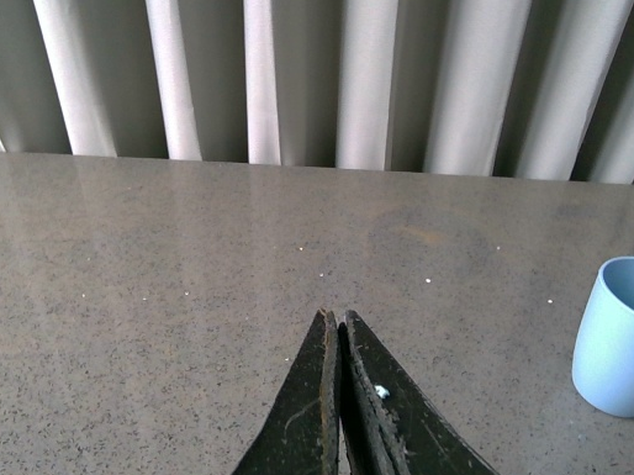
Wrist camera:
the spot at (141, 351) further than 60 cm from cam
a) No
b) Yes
a
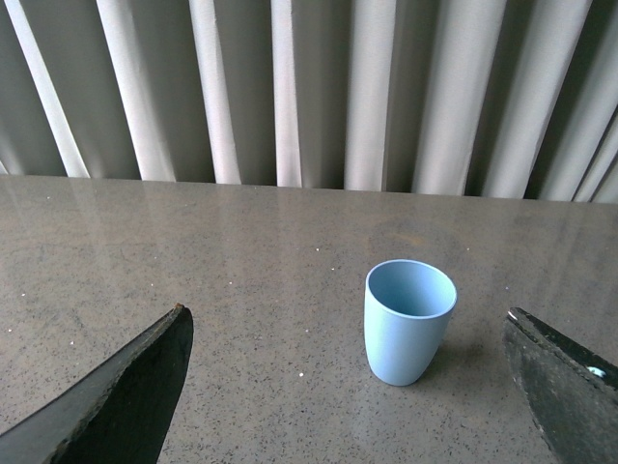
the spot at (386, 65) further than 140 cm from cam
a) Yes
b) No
b
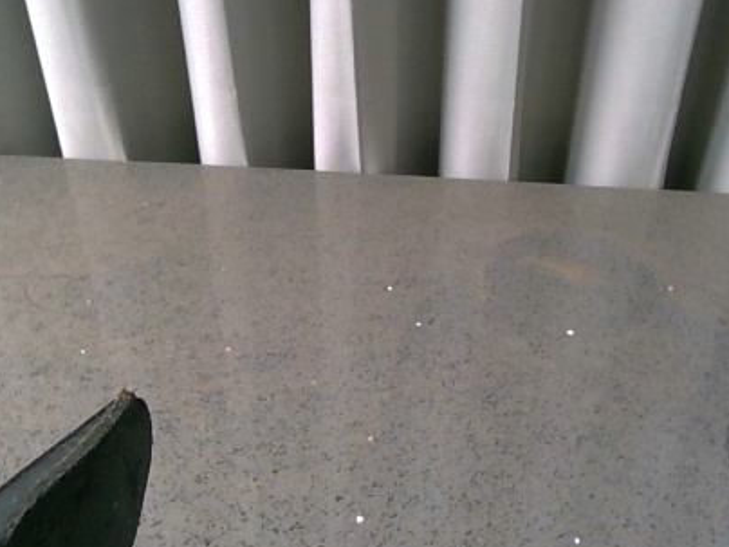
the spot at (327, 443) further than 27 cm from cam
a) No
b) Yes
b
